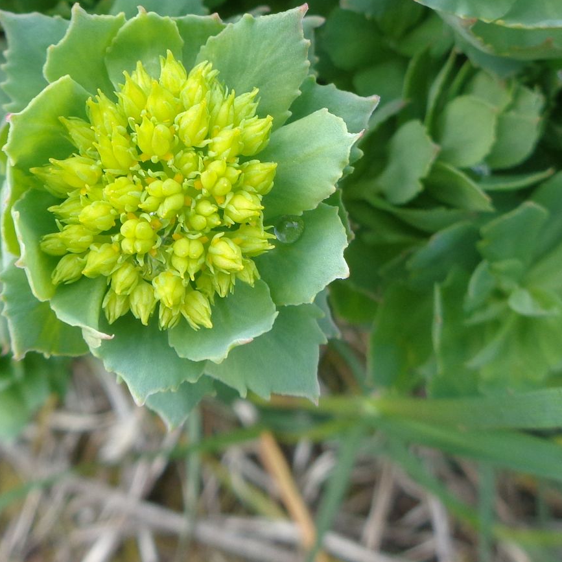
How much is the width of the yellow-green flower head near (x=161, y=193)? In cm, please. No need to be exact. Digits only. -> 3
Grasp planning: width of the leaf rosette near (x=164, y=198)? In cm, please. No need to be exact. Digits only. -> 6
